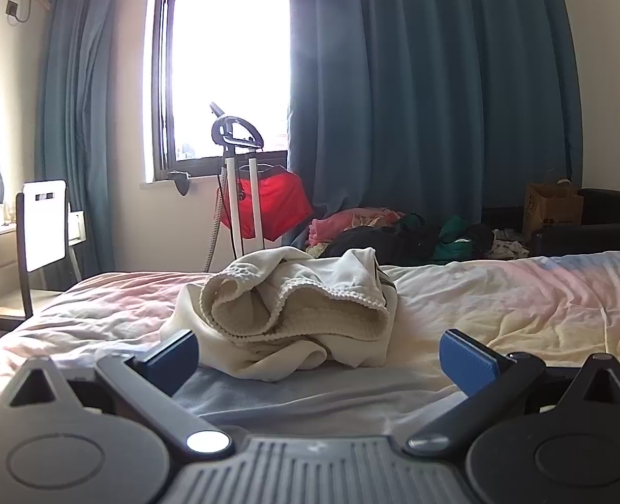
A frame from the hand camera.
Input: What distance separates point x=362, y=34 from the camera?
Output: Estimated at 1.588 m.
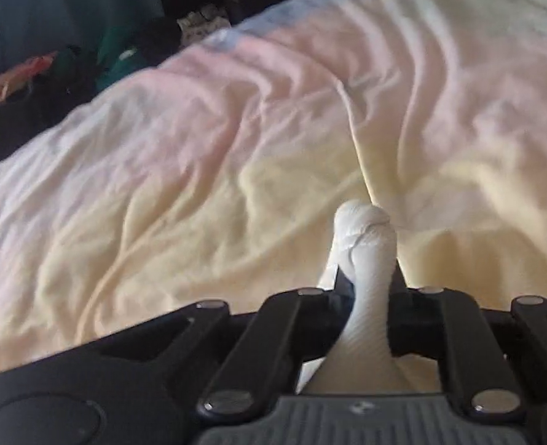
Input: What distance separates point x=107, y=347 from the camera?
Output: Estimated at 0.077 m.
